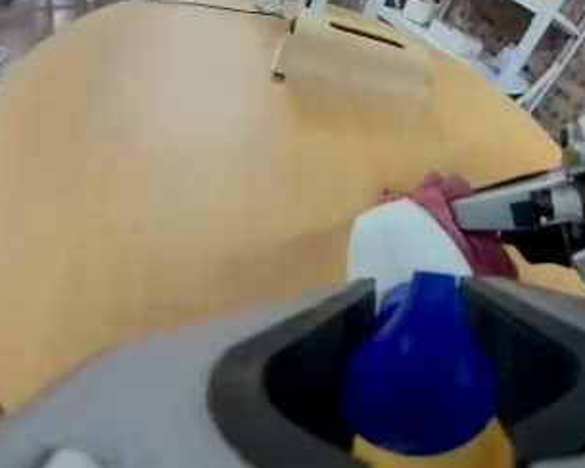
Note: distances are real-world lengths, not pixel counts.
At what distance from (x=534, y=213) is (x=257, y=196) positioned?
0.764 ft

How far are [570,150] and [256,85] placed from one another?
0.38 m

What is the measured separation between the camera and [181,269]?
0.24 m

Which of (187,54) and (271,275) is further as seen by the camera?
(187,54)

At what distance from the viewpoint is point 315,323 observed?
0.09 metres

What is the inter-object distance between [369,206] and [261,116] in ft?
0.56

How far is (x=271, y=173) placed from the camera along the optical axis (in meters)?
0.30

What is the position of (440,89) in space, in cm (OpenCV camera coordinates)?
(28.3, -28.2, 47.0)

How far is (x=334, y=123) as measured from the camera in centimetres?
35.6

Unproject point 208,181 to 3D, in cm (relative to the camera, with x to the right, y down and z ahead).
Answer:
(-8.0, -4.6, 28.2)

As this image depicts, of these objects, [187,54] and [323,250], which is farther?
[187,54]

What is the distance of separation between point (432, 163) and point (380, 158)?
76mm

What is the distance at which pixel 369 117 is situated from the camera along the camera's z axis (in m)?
0.37

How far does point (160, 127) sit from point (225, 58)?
0.17 m

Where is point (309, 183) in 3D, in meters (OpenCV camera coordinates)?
(0.016, -0.051, 0.298)

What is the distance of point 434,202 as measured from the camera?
8.50 inches

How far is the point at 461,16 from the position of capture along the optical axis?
1.25m

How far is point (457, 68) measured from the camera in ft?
1.86

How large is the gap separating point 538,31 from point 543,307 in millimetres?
1131

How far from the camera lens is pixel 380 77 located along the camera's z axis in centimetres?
37.0

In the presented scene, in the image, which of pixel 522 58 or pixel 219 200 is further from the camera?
pixel 522 58

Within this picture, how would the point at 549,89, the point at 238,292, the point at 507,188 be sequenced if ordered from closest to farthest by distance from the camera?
the point at 507,188 → the point at 238,292 → the point at 549,89

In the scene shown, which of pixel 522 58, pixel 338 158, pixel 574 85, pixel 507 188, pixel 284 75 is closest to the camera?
pixel 507 188
